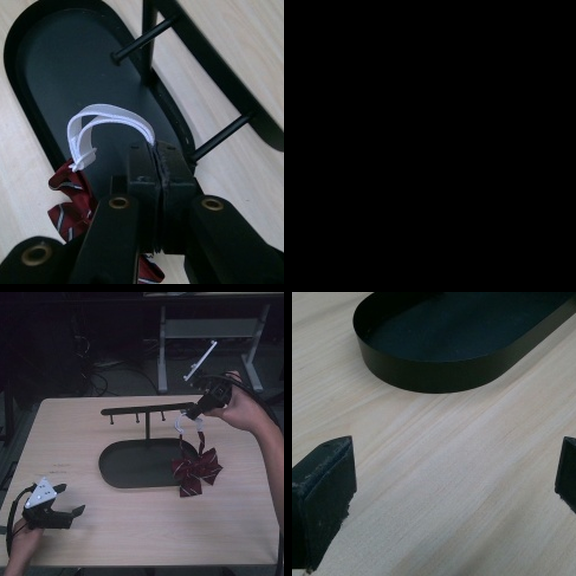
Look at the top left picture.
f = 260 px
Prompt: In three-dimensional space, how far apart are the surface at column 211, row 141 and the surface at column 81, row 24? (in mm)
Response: 279 millimetres

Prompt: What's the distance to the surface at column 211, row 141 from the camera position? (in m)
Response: 0.138 metres

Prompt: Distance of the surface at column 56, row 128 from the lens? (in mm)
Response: 314 millimetres

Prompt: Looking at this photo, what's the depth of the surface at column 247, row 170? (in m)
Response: 0.316 metres

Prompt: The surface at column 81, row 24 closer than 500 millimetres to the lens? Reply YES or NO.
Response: YES

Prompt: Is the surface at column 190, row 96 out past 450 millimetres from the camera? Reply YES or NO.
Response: NO

